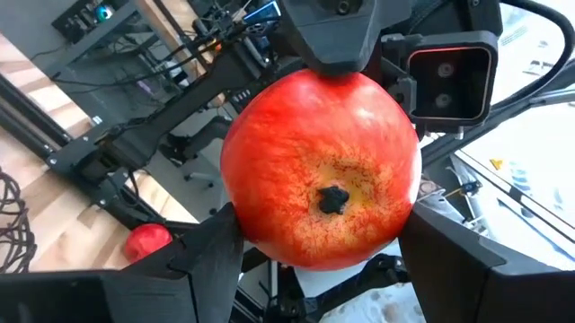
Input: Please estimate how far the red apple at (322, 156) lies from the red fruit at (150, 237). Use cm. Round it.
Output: 56 cm.
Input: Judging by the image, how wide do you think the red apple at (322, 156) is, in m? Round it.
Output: 0.06 m.
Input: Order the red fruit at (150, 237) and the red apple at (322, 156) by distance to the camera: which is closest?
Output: The red apple.
